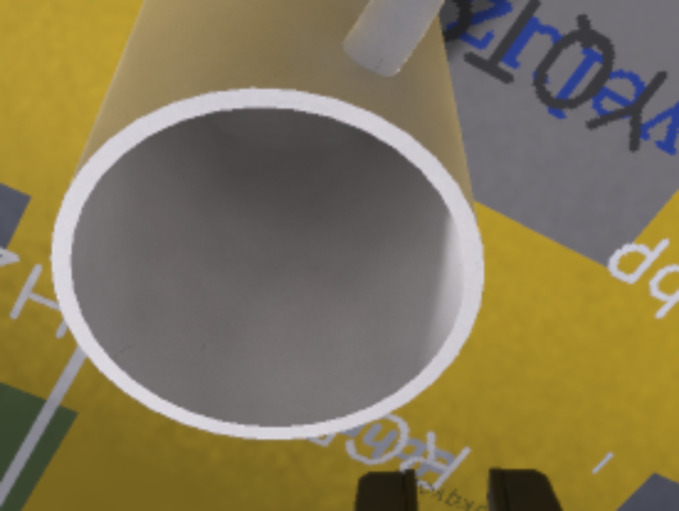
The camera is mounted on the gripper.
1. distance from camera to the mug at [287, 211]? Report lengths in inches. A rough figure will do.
10 in
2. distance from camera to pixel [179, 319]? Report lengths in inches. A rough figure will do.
8 in
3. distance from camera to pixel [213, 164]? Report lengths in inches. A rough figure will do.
10 in
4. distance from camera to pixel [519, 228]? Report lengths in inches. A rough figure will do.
12 in
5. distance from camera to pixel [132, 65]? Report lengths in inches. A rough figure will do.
7 in
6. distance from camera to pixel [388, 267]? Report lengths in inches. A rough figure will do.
9 in
